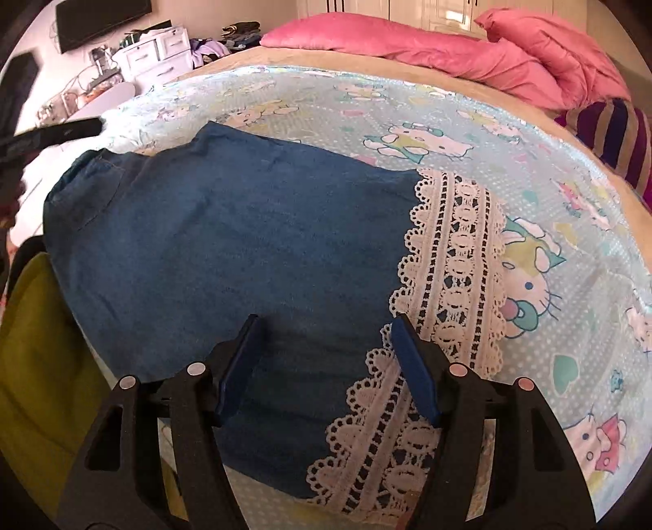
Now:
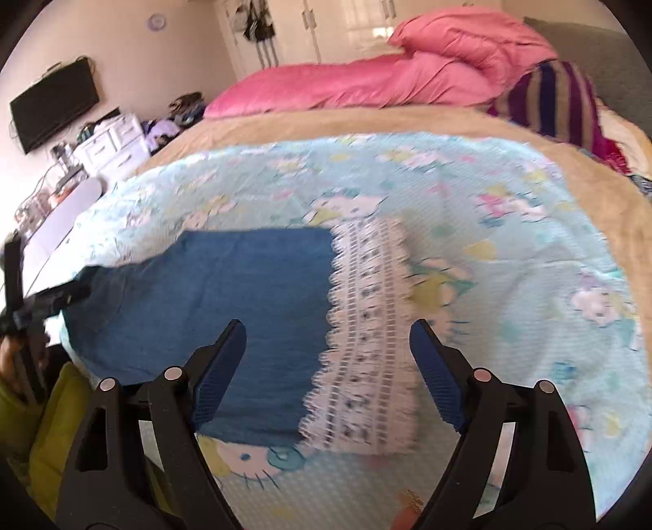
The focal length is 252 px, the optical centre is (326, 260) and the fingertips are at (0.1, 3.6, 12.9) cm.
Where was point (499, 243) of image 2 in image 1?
[578, 233]
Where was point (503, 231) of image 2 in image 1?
[580, 224]
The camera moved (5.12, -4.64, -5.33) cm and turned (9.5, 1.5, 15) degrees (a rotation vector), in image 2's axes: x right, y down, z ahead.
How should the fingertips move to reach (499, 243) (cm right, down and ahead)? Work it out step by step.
Match in image 1: (578, 233)
Lens distortion: too large to triangulate
Depth ~ 21.8 cm
Right of the camera ~ 18.2 cm
Down from the camera ~ -1.8 cm
From the fingertips = (right, down, depth) - fingertips = (18.2, -1.8, 21.8) - (0.1, 3.6, 12.9) = (18.1, -5.4, 8.9) cm
Would closing now pinch that exact spot? no
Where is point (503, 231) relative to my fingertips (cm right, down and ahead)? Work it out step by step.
Match in image 1: (580, 224)
Lens distortion: too large to triangulate
Depth ~ 22.7 cm
Right of the camera ~ 19.6 cm
Down from the camera ~ -3.3 cm
From the fingertips = (right, down, depth) - fingertips = (19.6, -3.3, 22.7) - (0.1, 3.6, 12.9) = (19.5, -6.9, 9.8) cm
Would closing now pinch that exact spot? no
